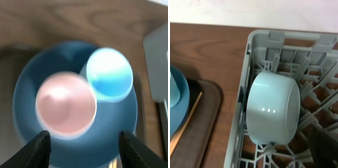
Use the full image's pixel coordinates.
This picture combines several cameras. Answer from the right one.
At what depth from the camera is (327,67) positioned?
361mm

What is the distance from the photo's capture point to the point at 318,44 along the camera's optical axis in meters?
0.319

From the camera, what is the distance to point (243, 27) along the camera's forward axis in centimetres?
45.6

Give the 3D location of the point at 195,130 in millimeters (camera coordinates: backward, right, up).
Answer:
(-296, -120, -94)

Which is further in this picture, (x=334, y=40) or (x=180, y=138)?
(x=334, y=40)

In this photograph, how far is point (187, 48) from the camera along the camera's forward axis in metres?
0.409

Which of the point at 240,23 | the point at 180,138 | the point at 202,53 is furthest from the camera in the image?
the point at 240,23

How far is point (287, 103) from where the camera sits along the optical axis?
0.650 ft

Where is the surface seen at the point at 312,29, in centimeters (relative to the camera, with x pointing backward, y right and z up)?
(-44.6, 16.0, 15.2)

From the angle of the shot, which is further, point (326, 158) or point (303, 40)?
point (303, 40)

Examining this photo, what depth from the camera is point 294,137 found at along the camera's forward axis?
30.1 centimetres

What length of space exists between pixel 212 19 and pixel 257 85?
336 millimetres

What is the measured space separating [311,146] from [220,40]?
0.395 metres

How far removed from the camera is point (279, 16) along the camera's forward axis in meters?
0.421

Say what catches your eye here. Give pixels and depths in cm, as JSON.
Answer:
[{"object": "bowl", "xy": [272, 107], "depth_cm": 19.6}]

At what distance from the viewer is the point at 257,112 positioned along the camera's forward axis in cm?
19.6

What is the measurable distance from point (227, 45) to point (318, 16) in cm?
24.6

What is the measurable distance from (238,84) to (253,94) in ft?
0.518
